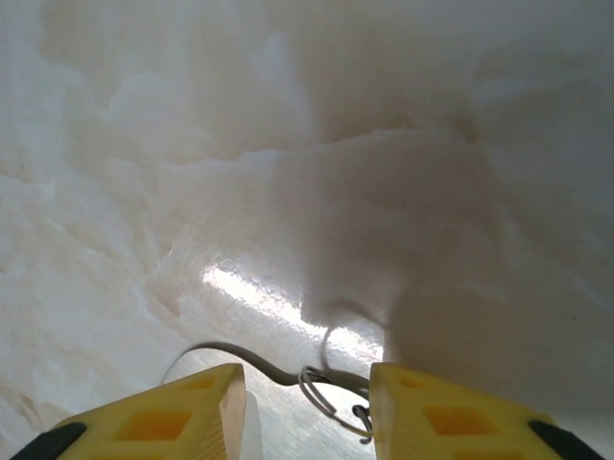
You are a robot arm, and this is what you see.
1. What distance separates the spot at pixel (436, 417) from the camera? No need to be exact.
7 centimetres.
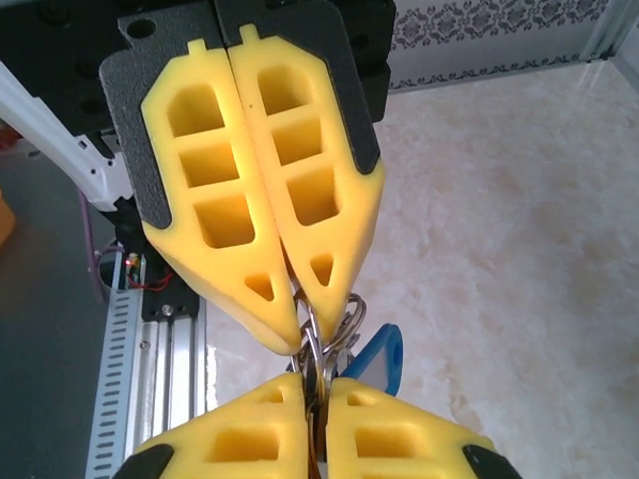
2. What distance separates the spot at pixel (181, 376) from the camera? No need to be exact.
49 centimetres.
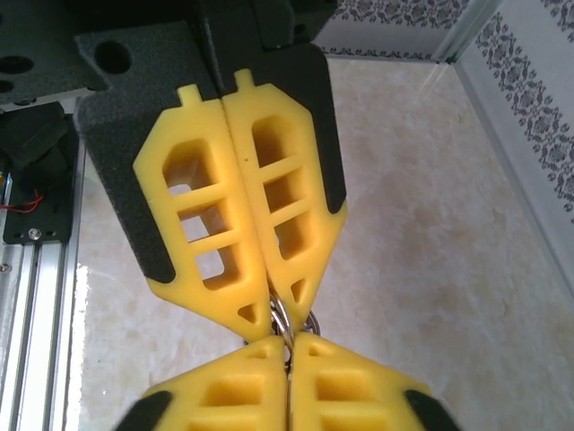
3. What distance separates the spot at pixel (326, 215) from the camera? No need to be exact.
9 centimetres.
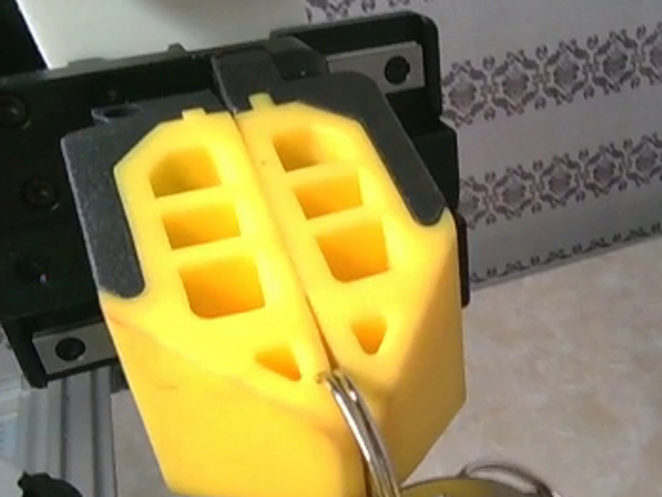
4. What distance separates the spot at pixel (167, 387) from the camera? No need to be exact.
10 centimetres.
